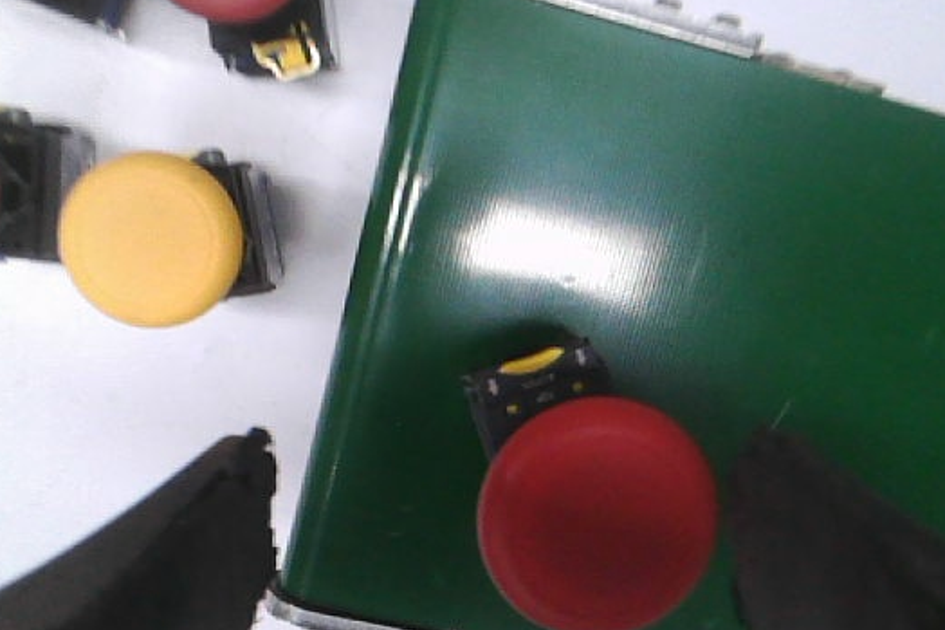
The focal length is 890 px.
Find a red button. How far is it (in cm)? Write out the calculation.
Position in the image: (597, 502)
Opposite edges: (478, 517), (715, 517)
Apparent size = 715 - 478 = 237 px
Actual size ≈ 4.3 cm
Depth = focal length × actual size / apparent size = 890 × 4.3 / 237 = 16.1 cm
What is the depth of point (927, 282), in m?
0.22
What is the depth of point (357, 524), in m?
0.21
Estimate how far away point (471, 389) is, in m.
0.20
